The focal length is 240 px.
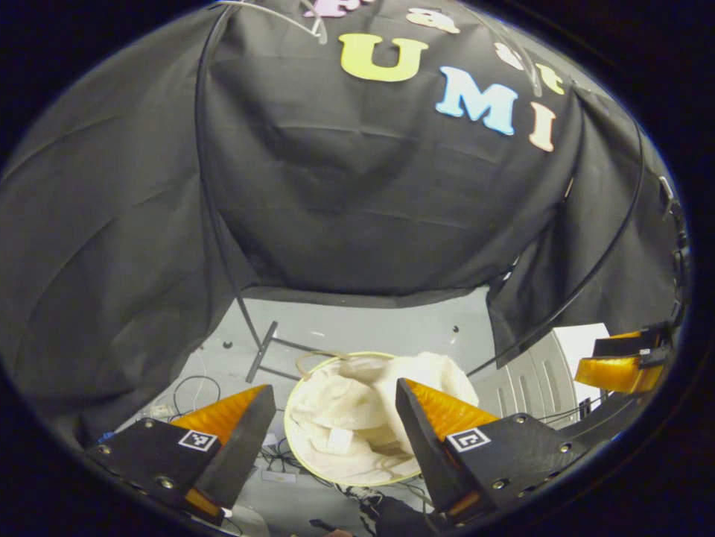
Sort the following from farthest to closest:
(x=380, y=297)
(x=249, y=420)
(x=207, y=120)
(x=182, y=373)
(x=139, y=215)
1. (x=380, y=297)
2. (x=182, y=373)
3. (x=207, y=120)
4. (x=139, y=215)
5. (x=249, y=420)

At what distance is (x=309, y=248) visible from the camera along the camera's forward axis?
3.339 ft

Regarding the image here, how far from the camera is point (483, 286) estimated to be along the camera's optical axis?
136.7cm

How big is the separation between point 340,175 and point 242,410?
847 mm

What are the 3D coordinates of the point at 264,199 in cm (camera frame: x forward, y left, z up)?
(82.1, 35.0, 30.1)

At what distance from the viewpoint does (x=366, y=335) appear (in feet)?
3.395

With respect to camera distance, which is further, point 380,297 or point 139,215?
point 380,297

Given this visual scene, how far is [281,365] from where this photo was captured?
852 mm

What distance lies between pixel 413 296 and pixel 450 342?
340 mm

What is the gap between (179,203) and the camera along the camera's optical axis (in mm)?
592

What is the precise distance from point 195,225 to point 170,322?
0.418 m

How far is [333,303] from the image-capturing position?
1146 millimetres

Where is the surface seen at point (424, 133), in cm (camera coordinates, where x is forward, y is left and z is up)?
(70.6, -25.6, 54.5)

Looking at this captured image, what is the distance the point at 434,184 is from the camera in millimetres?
850

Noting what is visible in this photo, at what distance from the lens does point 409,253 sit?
3.610 ft

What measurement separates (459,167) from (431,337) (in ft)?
2.814

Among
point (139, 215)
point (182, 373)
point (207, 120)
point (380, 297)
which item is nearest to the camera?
point (139, 215)

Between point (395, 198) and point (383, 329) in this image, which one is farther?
point (383, 329)

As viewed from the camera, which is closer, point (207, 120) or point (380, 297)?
point (207, 120)

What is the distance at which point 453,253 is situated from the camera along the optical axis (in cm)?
110.7

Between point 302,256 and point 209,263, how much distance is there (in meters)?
0.411

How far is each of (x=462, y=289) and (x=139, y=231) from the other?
5.003 ft

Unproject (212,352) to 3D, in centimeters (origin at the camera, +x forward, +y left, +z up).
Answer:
(82.4, 61.3, -41.1)
